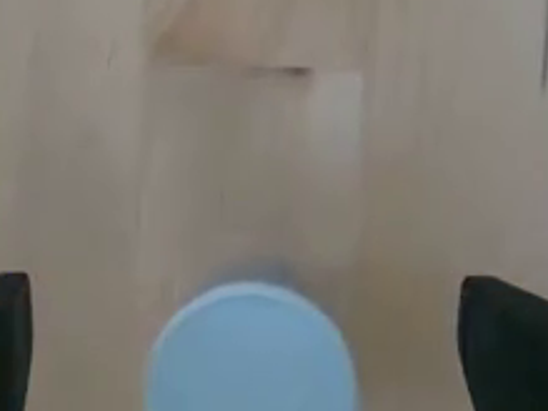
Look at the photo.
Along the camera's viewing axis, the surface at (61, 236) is 6.2 inches out.
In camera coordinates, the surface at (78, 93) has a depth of 6.2 inches.
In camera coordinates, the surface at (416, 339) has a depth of 6.3 inches.
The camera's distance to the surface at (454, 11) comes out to 6.3 inches.
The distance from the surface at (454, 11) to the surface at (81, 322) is 3.7 inches.
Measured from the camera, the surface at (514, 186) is 6.3 inches away.
